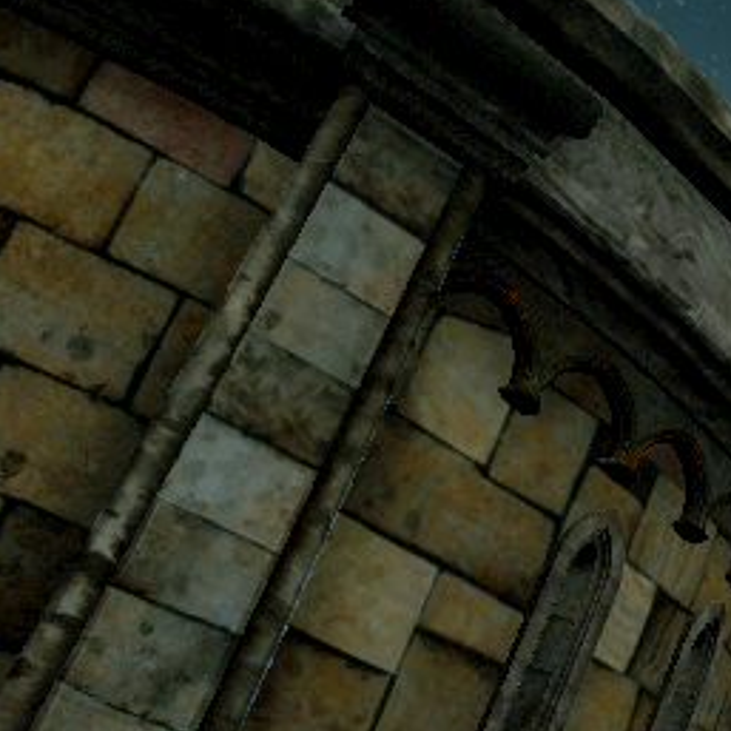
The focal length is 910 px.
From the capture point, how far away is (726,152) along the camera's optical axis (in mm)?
3838

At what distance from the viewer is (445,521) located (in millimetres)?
3490

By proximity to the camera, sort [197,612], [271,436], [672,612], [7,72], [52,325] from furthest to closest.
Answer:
[672,612]
[7,72]
[52,325]
[271,436]
[197,612]

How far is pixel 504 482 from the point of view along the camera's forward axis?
3617mm

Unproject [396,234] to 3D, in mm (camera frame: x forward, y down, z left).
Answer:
(3314, -419, -129)

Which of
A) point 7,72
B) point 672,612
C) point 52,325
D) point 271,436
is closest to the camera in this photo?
point 271,436

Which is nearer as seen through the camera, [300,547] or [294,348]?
[300,547]

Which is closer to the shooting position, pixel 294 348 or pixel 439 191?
pixel 294 348

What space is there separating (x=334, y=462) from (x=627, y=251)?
4.93ft

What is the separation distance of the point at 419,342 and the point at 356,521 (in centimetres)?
73

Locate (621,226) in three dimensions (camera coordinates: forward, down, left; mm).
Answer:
(3664, -530, -1016)

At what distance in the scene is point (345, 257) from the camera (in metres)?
3.25

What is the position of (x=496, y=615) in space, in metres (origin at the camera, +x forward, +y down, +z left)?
(3.50, 0.99, -0.52)

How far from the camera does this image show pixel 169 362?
3343mm

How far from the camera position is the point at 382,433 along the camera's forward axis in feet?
11.4

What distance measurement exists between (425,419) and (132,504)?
1.17 metres

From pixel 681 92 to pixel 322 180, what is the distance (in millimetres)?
1517

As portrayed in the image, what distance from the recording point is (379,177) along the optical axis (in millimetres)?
3351

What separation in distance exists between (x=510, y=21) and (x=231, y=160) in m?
1.16

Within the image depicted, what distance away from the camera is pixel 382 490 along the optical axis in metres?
3.42

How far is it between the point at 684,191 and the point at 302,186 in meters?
1.65

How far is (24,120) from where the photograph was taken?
3.60 metres
